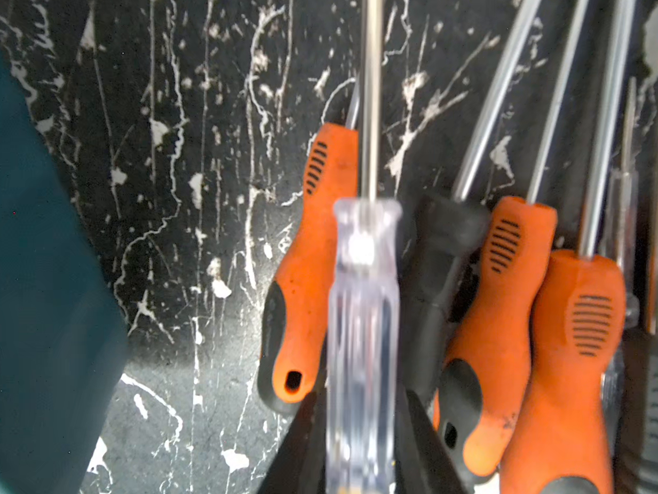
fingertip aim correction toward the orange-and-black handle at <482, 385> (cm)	3.2 to the right, then 0.1 up
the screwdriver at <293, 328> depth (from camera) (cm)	10.1
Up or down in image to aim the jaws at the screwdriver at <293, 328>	up
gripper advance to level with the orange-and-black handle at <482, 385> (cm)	0.6
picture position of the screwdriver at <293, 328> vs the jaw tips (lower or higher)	higher
